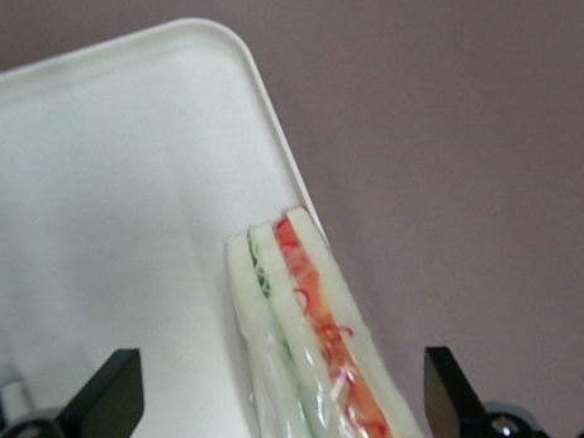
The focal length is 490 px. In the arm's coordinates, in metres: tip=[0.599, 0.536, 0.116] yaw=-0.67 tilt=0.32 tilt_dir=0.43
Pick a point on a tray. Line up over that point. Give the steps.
Tray: at (82, 181)
Where the gripper would land: (275, 325)
Error right in the picture ≈ -0.103 m
Error up in the picture ≈ 0.075 m
Picture right, in the arm's axes = (cos(yaw), sin(yaw)) = (cos(-0.67), sin(-0.67)) = (0.784, -0.621)
Picture up, in the arm's axes = (-sin(yaw), cos(yaw)) = (0.621, 0.784)
Move = error right × picture right + error up × picture up = -0.103 × (0.784, -0.621) + 0.075 × (0.621, 0.784) = (-0.034, 0.123) m
New position = tip + move = (0.599, 0.536) + (-0.034, 0.123) = (0.565, 0.659) m
Distance to move = √((-0.034)² + 0.123²) = 0.128 m
Lined up before the move (within 0.02 m)? 0.128 ≥ 0.02, so no
